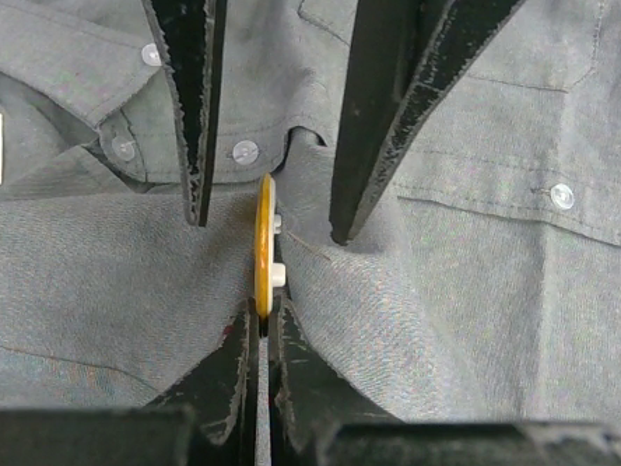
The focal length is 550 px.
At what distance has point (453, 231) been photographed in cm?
24.3

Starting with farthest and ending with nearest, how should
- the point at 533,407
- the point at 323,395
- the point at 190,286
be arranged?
the point at 533,407, the point at 190,286, the point at 323,395

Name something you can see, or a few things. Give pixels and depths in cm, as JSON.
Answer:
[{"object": "brooch", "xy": [265, 248], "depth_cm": 13.1}, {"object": "fabric", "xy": [28, 272], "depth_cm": 16.2}]

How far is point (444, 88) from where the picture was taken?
0.356ft

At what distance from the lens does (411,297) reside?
16.7cm

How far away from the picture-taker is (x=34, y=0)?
26.3 cm

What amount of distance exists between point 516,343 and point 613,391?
0.04 meters

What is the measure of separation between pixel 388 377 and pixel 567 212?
132 millimetres

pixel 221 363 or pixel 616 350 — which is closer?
pixel 221 363

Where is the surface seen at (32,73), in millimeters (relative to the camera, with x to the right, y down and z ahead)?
(-129, -74, 248)

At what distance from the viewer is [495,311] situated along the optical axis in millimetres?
234

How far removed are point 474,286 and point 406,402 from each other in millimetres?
88

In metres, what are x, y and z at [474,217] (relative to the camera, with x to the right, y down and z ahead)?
(0.071, -0.007, 0.245)

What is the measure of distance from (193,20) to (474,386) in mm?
187

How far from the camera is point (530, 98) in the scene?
10.24 inches

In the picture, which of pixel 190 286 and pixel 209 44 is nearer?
pixel 209 44

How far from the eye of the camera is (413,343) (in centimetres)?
16.4

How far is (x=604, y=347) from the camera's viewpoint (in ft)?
0.76
